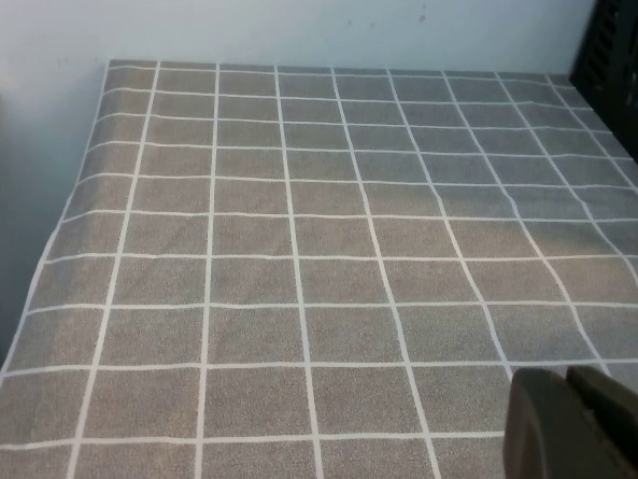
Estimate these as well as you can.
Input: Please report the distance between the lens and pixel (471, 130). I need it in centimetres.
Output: About 50.8cm
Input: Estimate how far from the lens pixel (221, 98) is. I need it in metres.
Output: About 0.521m
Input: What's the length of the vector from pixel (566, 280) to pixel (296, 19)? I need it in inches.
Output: About 12.6in
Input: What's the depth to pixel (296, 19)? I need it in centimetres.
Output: About 55.3cm
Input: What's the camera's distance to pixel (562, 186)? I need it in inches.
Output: About 17.9in
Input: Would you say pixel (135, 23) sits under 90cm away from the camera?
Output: Yes
